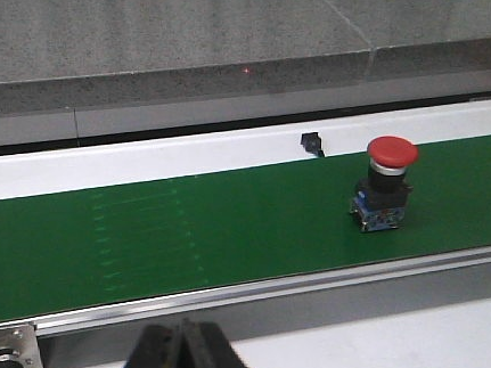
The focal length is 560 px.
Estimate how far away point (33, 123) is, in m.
0.676
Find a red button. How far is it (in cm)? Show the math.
Position in the image: (393, 152)
Edges: (368, 152), (417, 152)
Span in the image = 417 - 368 = 49 px
Physical span ≈ 3.7 cm
Distance = focal length × physical span / span in the image = 560 × 3.7 / 49 = 42.3 cm
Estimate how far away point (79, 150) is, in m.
0.695
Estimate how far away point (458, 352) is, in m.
0.463
